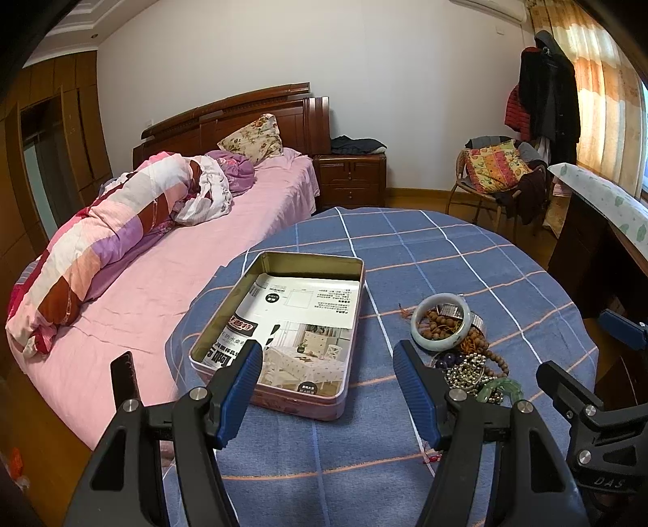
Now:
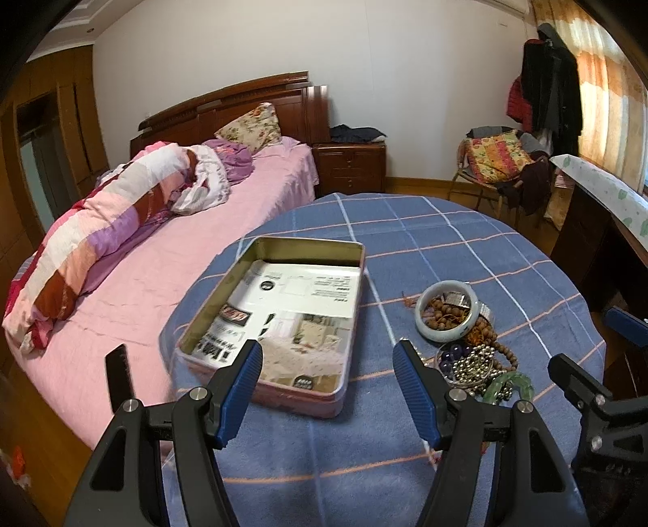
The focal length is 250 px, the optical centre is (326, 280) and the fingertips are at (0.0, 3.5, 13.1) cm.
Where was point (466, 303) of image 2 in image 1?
[459, 314]
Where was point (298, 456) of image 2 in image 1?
[302, 455]
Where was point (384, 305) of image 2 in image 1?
[382, 316]
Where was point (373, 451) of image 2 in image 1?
[371, 451]
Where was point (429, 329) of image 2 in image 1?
[424, 339]
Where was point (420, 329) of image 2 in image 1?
[416, 339]
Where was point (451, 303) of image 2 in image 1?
[446, 314]
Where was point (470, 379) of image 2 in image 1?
[462, 385]
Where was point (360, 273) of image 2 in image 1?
[360, 287]
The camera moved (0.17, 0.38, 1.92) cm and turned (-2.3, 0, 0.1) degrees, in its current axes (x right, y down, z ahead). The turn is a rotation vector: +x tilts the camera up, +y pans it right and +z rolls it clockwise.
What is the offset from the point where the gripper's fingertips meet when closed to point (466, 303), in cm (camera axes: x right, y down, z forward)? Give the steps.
In image 1: (459, 314)
Lens distortion: too large to triangulate
Estimated depth ≈ 23.5 cm
Right of the camera ≈ 14.9 cm
Down from the camera ≈ 2.5 cm
Offset = (right, down, depth) - fingertips = (14.9, 2.5, 23.5) - (0.0, 3.5, 13.1) = (14.9, -1.0, 10.4) cm
Between the fingers? no
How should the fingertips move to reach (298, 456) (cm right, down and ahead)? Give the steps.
In image 1: (302, 455)
Lens distortion: too large to triangulate
Estimated depth ≈ 15.4 cm
Right of the camera ≈ -2.1 cm
Down from the camera ≈ 13.3 cm
Offset = (right, down, depth) - fingertips = (-2.1, 13.3, 15.4) - (0.0, 3.5, 13.1) = (-2.1, 9.8, 2.3) cm
Between the fingers? no
